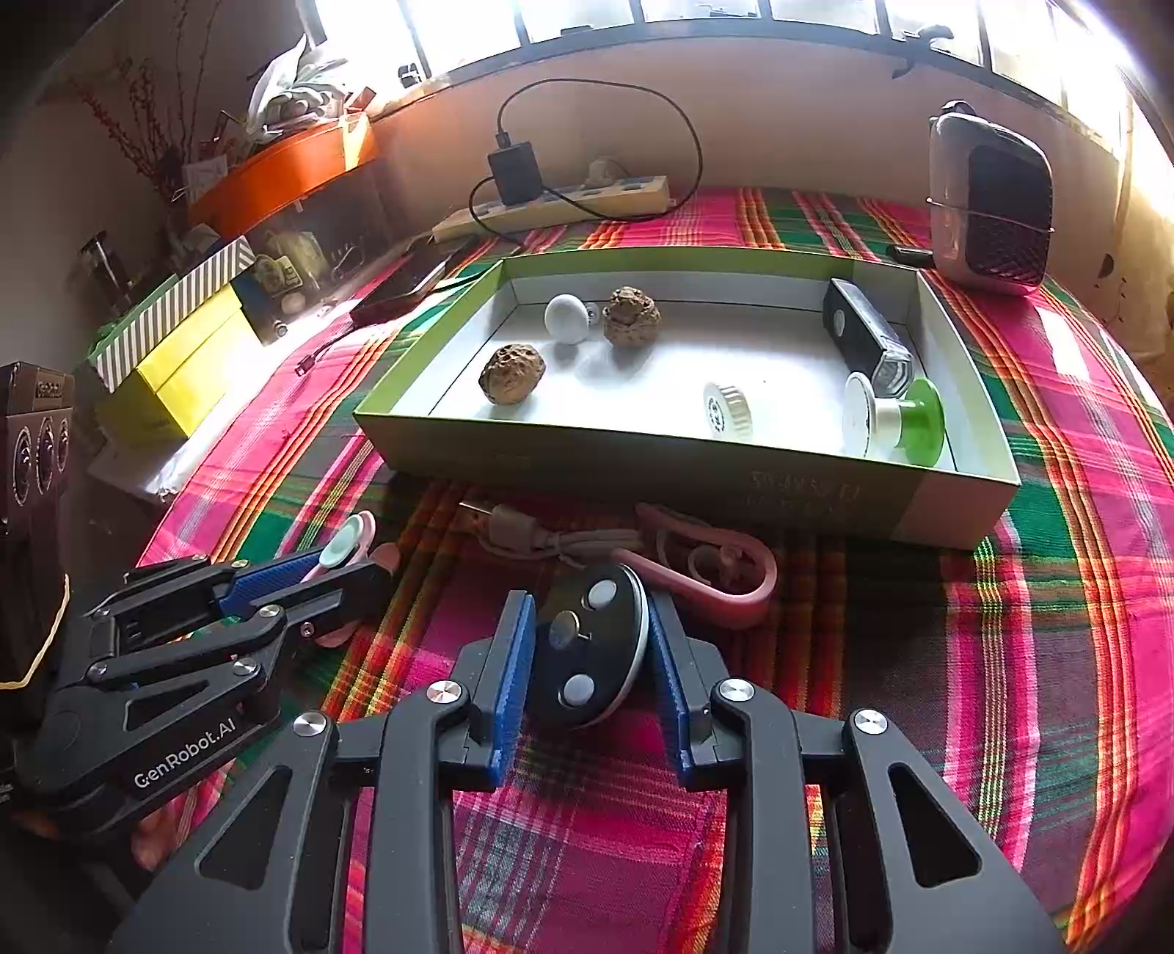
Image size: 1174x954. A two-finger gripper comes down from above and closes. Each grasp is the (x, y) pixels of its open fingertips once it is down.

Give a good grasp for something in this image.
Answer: [[588, 357], [672, 318]]

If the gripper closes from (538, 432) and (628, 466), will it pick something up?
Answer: No

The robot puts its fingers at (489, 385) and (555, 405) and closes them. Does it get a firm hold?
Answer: Yes

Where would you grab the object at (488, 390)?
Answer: [[495, 429], [549, 365]]

